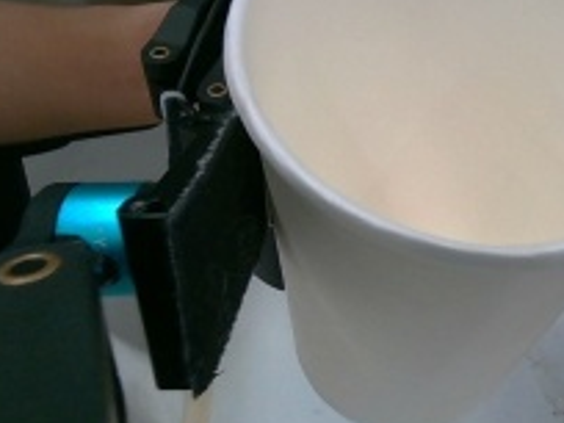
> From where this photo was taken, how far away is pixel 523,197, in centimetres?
I'd estimate 10.8 centimetres.
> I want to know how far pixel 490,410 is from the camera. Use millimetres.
239 millimetres.
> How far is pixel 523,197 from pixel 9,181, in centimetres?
41.9 centimetres
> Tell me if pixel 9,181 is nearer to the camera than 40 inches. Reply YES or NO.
YES.
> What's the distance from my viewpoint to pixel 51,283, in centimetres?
Looks like 7.1 centimetres.
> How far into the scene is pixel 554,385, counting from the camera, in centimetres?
I'd estimate 24.1 centimetres.
